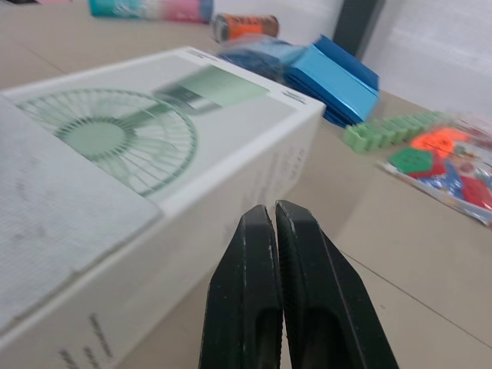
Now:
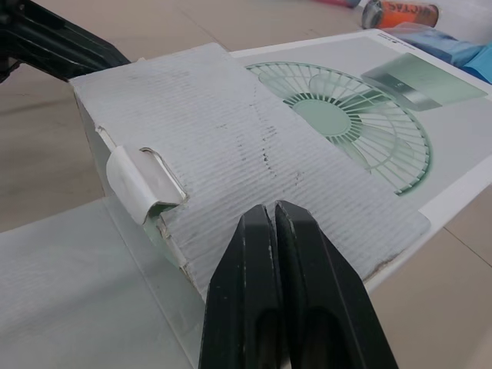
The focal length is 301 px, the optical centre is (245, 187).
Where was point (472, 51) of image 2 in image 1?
[297, 53]
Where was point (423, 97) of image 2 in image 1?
[207, 102]
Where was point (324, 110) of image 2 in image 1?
[99, 130]
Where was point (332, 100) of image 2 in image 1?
[112, 119]
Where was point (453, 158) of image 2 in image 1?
[214, 151]
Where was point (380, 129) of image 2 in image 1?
[152, 138]
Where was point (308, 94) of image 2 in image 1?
[88, 117]
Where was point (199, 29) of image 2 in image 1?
[39, 63]
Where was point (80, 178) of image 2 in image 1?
out of view
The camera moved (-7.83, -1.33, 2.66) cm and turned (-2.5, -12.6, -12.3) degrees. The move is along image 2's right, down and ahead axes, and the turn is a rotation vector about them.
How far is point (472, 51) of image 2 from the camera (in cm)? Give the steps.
In image 1: (297, 53)
Lens distortion: too large to triangulate
Estimated depth ≈ 36.5 cm
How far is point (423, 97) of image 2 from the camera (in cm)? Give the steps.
In image 1: (207, 102)
Lens distortion: small
With the camera's turn undone = (207, 102) rotated by (2.5, 12.6, 12.3) degrees = (294, 88)
Disparity in x = 294 − 423 = -129 px
Pixels from centre = 294 − 245 = 49 px
Depth = (focal length × move right − pixels from centre × move ahead) / disparity = (301 × (-7.83) − 49 × 2.66) / (-129) = (-2356.83 − 130.34) / (-129) = -2487.17 / (-129) = 19.3 cm
